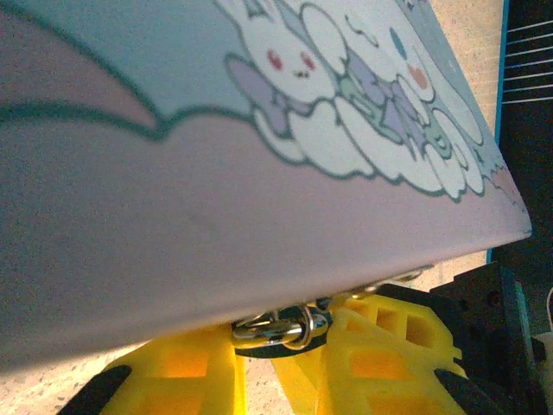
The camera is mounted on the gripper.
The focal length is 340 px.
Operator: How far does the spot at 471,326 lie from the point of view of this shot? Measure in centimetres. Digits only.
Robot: 13.3
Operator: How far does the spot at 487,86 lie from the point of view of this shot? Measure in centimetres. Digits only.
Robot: 46.8
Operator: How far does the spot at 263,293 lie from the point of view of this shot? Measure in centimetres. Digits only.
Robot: 4.2
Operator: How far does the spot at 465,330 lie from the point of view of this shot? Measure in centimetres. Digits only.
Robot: 12.6
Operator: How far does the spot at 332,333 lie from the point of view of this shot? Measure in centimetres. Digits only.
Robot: 7.7
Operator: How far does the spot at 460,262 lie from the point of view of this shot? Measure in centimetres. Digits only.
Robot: 45.9
